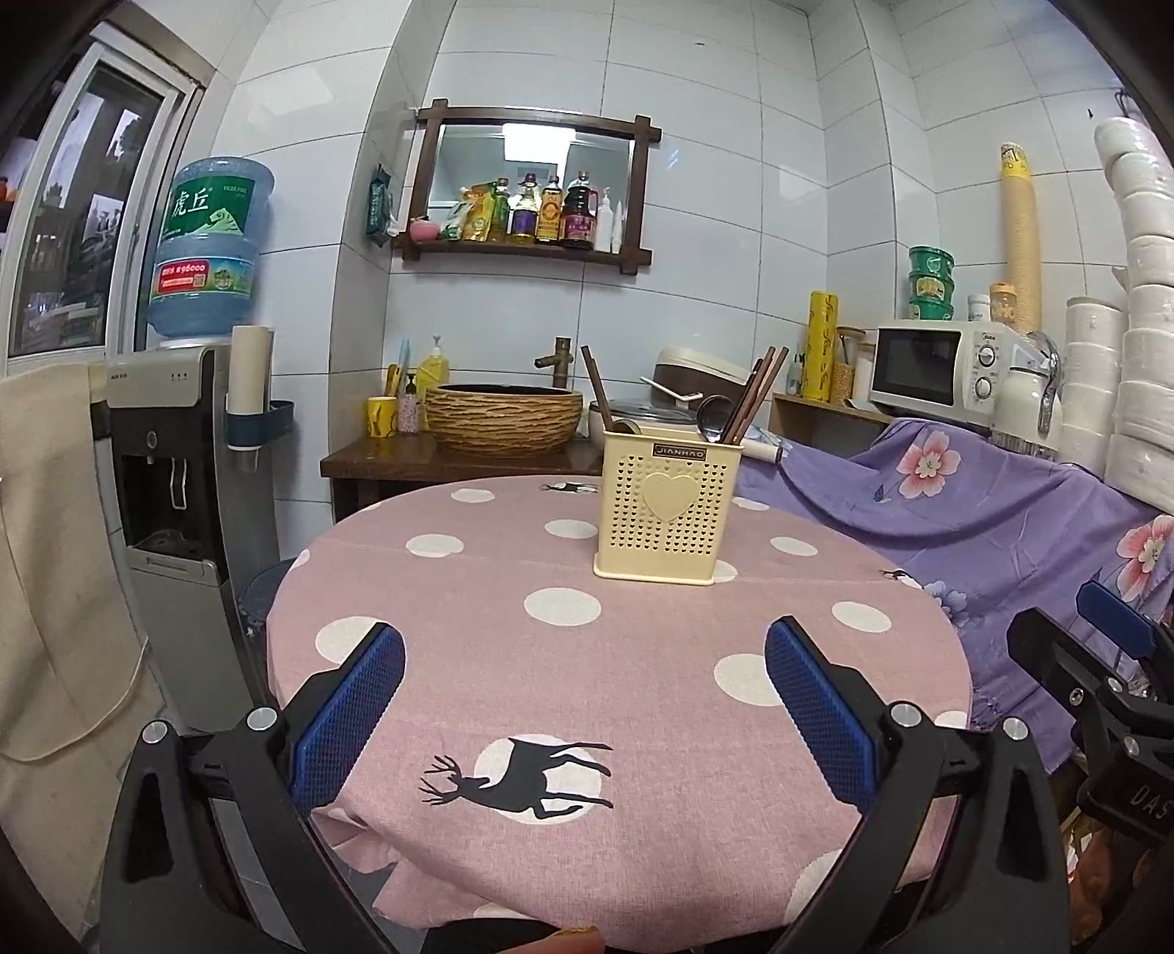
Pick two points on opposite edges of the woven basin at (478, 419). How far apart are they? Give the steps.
Physical size ≈ 34.3 cm
Edge pixels: (427, 416), (577, 425)
Apparent size = √((577 − 427)² + (425 − 416)²) = 150 px
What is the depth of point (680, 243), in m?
1.26
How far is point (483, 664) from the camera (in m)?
0.31
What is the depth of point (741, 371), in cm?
123.1
